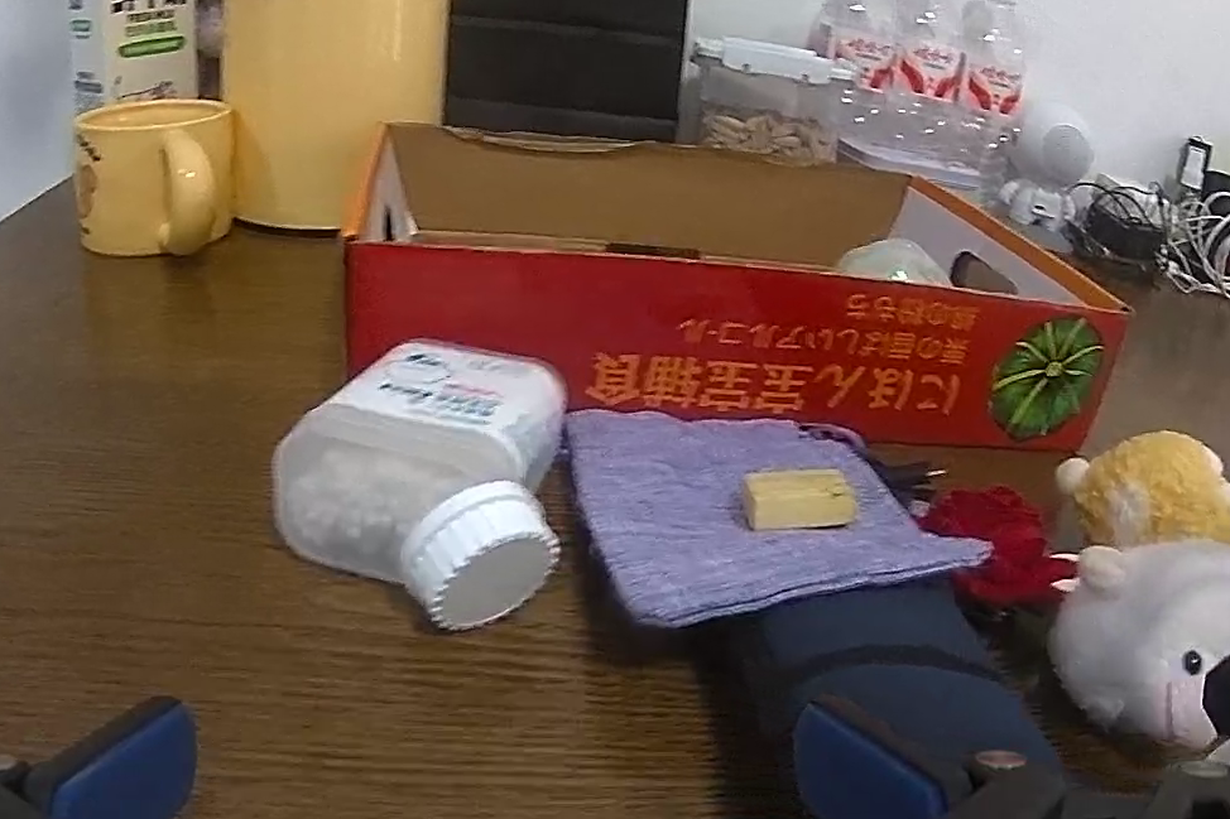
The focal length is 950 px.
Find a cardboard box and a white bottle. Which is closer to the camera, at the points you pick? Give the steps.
Cardboard box: at (676, 280), depth ≈ 32.1 cm
White bottle: at (409, 480), depth ≈ 24.9 cm
Depths: 24.9 < 32.1
Answer: white bottle
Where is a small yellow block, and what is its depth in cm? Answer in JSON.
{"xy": [773, 497], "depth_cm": 27.2}
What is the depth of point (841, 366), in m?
0.344
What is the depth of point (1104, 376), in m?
0.353
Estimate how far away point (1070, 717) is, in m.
0.229
